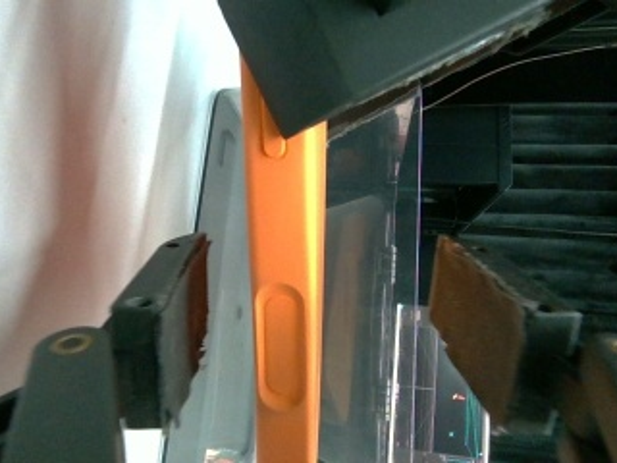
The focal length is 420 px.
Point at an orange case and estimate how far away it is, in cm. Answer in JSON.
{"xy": [284, 161], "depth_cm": 6.3}
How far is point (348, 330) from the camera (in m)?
0.168
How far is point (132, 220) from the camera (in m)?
0.142
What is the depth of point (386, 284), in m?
0.170
